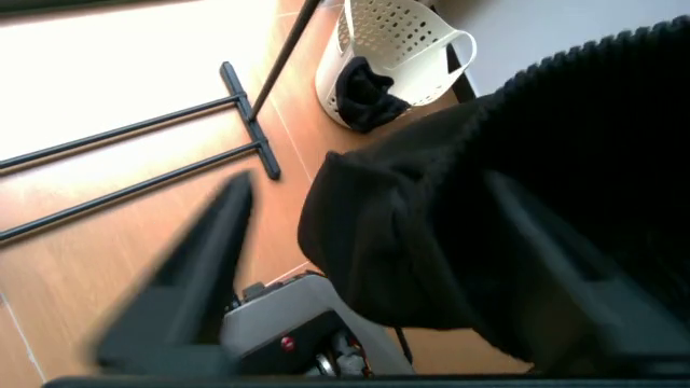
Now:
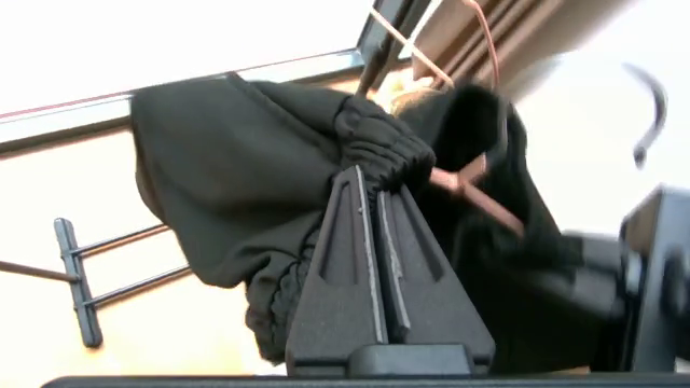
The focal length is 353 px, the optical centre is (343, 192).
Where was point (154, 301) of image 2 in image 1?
[67, 240]
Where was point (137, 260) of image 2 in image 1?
[35, 192]
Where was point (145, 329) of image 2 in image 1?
[57, 273]
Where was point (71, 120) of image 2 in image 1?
out of view
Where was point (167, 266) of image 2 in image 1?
[79, 199]
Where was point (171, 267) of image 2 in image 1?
[85, 200]
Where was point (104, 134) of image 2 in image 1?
out of view
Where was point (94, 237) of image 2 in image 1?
out of view
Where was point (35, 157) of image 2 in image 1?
out of view
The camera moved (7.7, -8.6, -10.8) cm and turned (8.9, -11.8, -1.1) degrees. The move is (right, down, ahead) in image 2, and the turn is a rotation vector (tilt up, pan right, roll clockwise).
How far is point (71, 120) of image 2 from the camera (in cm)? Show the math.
Match in image 1: out of view, so can't triangulate
Depth by eye ~ 120.1 cm
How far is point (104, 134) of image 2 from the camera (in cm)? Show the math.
Match in image 1: out of view, so can't triangulate
Depth by eye ~ 129.1 cm
